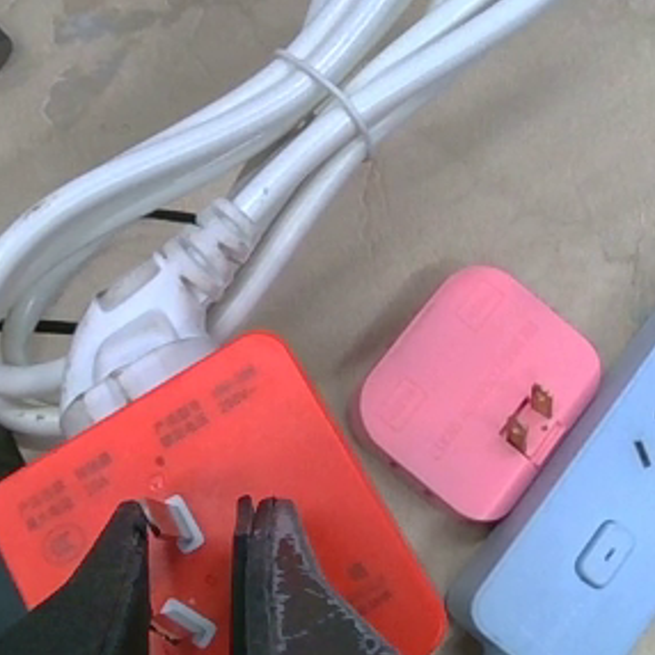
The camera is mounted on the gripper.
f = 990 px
Q: If the photo is rotated 180 degrees, on which side of the pink adapter does the red square plug appear, left or right?
A: right
Q: Does a rightward nudge carry the pink adapter away from the centre or toward the centre of the image?
A: away from the centre
